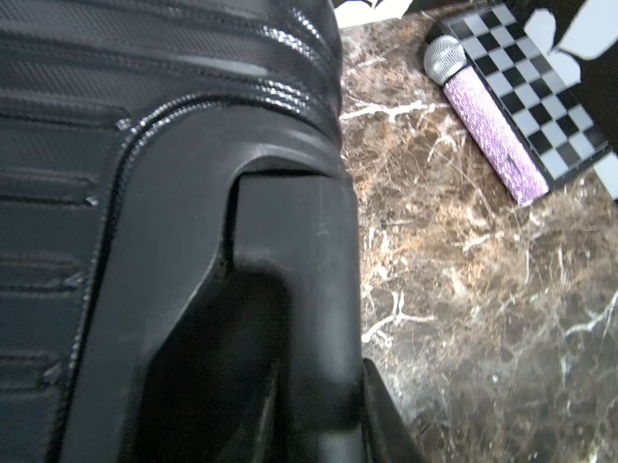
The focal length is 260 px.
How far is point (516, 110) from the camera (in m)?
0.360
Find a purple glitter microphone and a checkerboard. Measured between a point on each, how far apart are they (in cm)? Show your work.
Purple glitter microphone: at (445, 61), depth ≈ 35.7 cm
Checkerboard: at (554, 126), depth ≈ 36.5 cm
Offset in the image plane ≈ 17.6 cm
Depth offset = 36.5 - 35.7 = 0.8 cm
Total distance = √(offset in the image plane² + depth offset²) = √(17.6² + 0.8²) = 17.6 cm
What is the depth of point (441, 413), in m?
0.275
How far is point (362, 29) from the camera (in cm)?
38.9
